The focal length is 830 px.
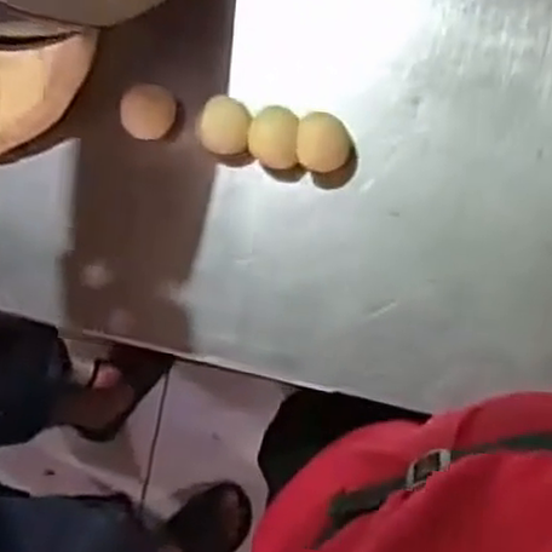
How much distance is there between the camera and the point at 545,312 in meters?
0.503

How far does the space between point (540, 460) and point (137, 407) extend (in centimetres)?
117.8

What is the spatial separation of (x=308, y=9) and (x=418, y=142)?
0.404 ft

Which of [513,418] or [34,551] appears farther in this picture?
[34,551]

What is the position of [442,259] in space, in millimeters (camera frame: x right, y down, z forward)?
(107, -10, 526)

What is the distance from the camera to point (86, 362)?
1.401 metres

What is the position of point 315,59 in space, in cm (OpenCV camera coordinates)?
(2.7, -14.7, 56.9)

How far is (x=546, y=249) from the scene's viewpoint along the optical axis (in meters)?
0.510

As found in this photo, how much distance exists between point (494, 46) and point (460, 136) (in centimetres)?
6.3

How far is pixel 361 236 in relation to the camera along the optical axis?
1.769 ft

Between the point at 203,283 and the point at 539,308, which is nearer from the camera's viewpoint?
the point at 539,308

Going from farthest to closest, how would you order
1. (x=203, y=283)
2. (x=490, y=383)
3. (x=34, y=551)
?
(x=34, y=551) > (x=203, y=283) > (x=490, y=383)

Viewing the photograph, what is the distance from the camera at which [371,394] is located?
0.524m

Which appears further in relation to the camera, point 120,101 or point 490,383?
point 120,101

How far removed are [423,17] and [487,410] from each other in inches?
11.12

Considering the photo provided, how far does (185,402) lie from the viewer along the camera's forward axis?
4.791ft

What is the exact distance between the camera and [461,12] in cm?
54.6

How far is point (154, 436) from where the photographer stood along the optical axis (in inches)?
57.10

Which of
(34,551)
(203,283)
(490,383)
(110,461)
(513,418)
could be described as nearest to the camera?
(513,418)

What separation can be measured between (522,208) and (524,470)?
0.237 m

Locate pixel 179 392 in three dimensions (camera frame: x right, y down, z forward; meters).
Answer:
(-0.164, 0.203, 1.459)

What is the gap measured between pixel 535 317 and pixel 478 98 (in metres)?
0.148

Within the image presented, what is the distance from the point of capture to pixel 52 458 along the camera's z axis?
1.388 m
